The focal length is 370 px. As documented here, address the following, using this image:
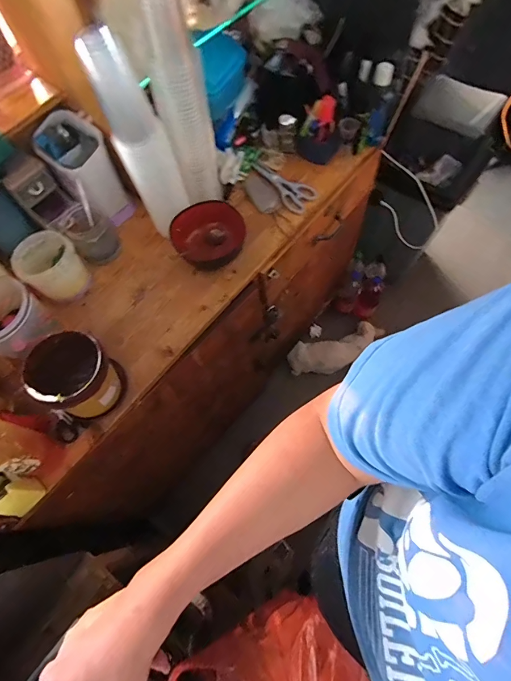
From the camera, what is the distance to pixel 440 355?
0.221 meters

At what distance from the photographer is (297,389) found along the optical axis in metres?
1.517

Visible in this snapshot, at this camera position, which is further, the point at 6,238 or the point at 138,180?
the point at 6,238

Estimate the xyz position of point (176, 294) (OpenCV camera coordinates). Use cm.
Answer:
(-16.9, -9.7, 79.6)

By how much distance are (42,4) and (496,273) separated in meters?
1.983

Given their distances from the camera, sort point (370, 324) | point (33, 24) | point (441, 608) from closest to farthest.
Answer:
point (441, 608) < point (33, 24) < point (370, 324)

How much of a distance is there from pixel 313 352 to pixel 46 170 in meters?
1.089

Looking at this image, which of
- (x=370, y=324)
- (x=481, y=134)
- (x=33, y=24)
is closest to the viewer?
(x=33, y=24)

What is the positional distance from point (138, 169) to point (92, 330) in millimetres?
329

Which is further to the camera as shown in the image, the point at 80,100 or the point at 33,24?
the point at 80,100

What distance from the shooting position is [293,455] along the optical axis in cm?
33.1

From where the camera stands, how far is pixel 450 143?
119.6 centimetres

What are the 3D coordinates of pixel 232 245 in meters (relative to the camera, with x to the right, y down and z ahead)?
(-0.051, -0.212, 0.834)

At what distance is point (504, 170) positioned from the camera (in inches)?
74.64

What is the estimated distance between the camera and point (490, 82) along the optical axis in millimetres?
1748

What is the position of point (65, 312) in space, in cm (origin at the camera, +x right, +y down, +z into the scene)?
(-40.5, -5.9, 79.5)

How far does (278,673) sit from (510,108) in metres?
2.358

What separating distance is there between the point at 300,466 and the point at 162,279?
591 millimetres

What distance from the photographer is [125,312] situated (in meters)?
0.792

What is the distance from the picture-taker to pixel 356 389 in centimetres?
30.2

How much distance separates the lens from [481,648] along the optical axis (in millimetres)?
206

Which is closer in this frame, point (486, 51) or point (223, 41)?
point (223, 41)

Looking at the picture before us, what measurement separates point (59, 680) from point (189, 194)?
793 mm
